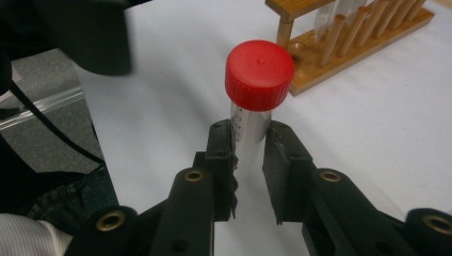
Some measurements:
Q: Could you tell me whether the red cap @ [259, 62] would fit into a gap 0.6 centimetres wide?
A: No
